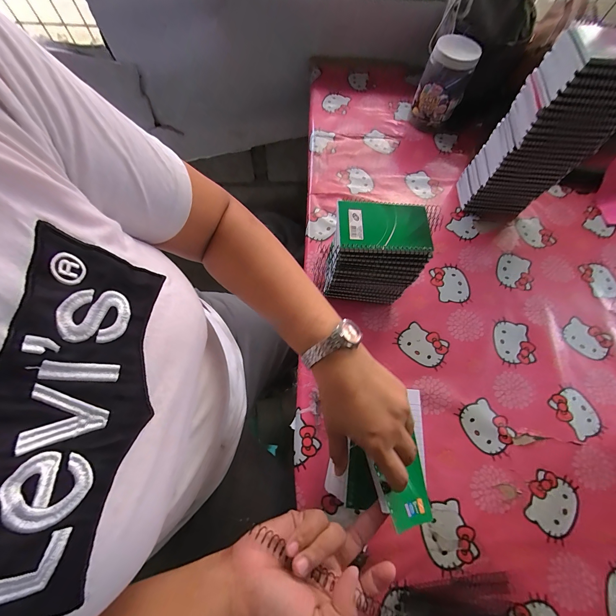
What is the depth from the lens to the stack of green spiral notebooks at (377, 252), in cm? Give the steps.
Edge pixels: (329, 252), (433, 252)
Physical size across the view ~ 17.4 cm
Size in pixels = 433 - 329 = 104 px
Focal length ~ 280 px
Depth = focal length * physical size / size in pixels = 280 * 17.4 / 104 = 46.8 cm
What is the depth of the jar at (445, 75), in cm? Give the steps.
Edge pixels: (464, 36), (423, 129)
Physical size across the view ~ 24.0 cm
Size in pixels = sqrt((464 - 423)**2 + (129 - 36)**2) = 102 px
Depth = focal length * physical size / size in pixels = 280 * 24.0 / 102 = 65.9 cm
